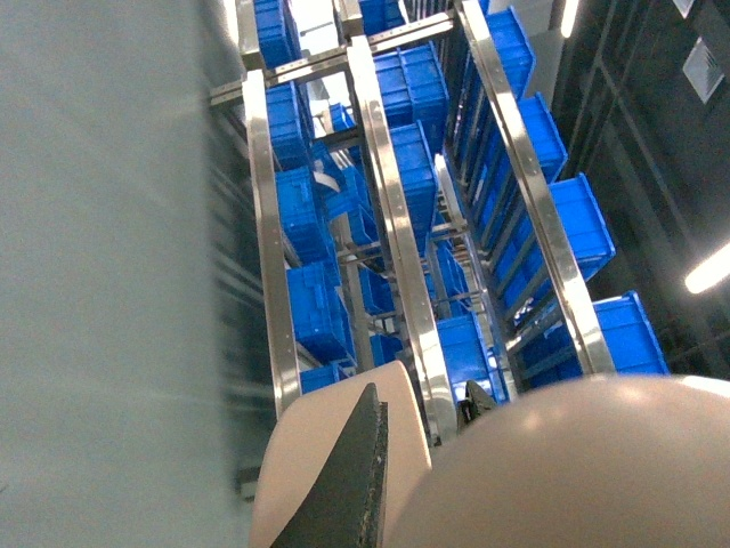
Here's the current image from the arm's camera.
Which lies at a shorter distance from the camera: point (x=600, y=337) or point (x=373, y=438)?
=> Point (x=373, y=438).
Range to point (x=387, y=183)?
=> 1.86 metres.
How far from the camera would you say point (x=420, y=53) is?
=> 2.15 metres.
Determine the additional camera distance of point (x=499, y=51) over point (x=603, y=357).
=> 0.49 metres.
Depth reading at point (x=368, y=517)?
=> 0.07 metres.
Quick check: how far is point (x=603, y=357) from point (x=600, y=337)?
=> 0.07 metres.
